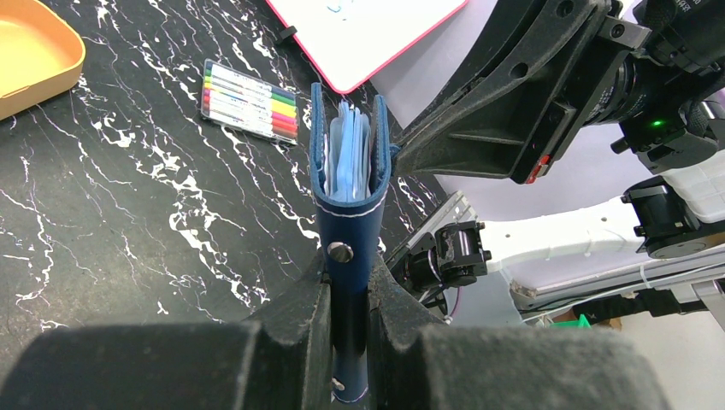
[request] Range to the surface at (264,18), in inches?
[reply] approximately 26.0 inches
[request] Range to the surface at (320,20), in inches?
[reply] approximately 25.5 inches
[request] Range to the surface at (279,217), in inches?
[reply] approximately 20.1 inches
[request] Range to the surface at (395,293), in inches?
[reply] approximately 3.6 inches
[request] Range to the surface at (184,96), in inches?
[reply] approximately 19.3 inches
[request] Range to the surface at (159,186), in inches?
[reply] approximately 16.6 inches
